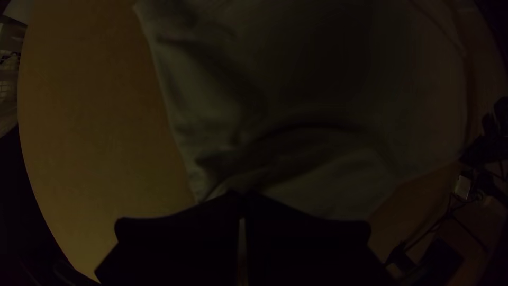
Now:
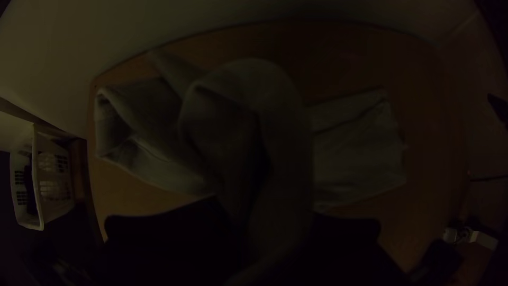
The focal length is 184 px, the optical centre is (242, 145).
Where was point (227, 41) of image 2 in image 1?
out of view
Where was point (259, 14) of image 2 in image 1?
out of view
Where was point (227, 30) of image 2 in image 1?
out of view
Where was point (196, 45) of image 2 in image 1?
out of view
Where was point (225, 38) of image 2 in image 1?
out of view
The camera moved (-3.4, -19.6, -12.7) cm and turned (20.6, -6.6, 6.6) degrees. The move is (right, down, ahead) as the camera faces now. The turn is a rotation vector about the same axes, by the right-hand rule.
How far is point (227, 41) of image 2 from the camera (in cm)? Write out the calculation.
In image 1: out of view, so can't triangulate
Depth by eye ≈ 33.8 cm
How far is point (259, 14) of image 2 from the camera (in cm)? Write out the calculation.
In image 1: out of view, so can't triangulate
Depth by eye ≈ 33.0 cm
